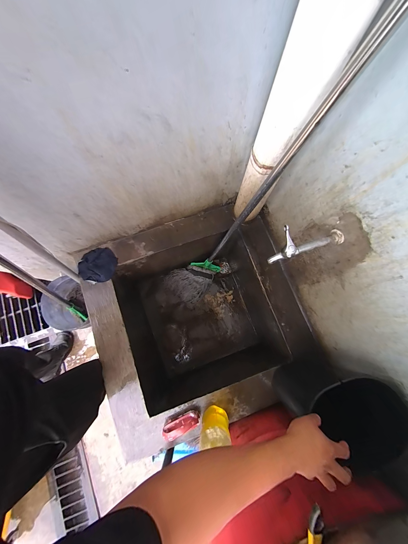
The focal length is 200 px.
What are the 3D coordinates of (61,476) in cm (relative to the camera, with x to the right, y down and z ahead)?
(-79.3, 114.0, 112.5)

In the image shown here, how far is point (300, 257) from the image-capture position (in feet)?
2.317

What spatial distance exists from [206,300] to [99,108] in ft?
3.486

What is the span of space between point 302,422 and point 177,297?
38.55 inches

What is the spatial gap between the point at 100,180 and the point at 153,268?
1.864ft

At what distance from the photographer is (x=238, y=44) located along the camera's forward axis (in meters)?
0.343

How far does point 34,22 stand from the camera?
25.1cm

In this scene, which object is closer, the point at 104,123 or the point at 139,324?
the point at 104,123

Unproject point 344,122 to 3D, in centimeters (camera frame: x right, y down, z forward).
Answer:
(28.2, -29.9, 40.6)

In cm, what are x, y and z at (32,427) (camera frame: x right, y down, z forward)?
(-33.1, 29.9, 39.0)

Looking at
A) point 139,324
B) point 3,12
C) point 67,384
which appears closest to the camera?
point 3,12

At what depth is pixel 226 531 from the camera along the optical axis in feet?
1.545

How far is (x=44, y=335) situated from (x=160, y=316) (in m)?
0.723

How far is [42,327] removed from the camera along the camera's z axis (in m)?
1.241

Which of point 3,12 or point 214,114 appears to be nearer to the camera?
point 3,12

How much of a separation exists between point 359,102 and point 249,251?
556 mm

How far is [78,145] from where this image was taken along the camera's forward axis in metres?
0.424

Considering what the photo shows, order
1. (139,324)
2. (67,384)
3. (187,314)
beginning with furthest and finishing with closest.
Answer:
(187,314) → (139,324) → (67,384)

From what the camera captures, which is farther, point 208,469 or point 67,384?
point 67,384

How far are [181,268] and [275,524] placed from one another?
1.027 metres

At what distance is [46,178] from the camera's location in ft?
1.549

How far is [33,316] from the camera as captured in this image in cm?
127.4

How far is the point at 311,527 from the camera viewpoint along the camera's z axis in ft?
1.108
